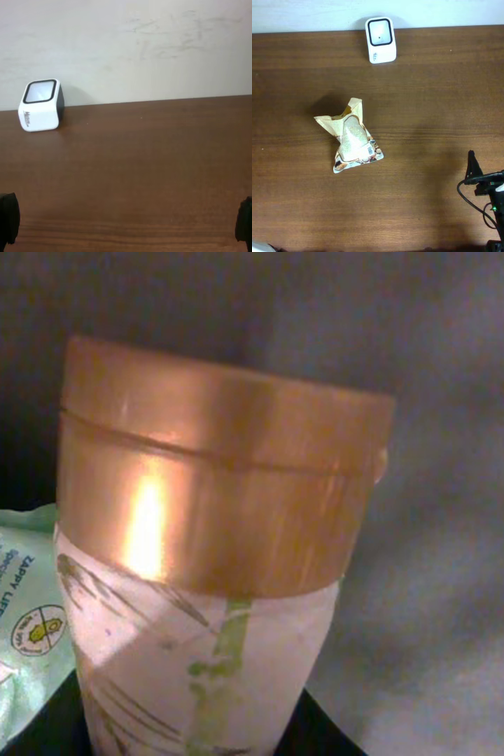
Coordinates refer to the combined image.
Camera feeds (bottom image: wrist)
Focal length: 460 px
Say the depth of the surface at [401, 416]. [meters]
~0.098 m
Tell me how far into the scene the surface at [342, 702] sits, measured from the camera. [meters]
~0.109 m
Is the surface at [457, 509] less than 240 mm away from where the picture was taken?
yes
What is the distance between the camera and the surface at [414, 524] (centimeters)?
~10.1 cm
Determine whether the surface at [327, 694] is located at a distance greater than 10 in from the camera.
no
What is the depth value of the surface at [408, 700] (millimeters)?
~107 mm
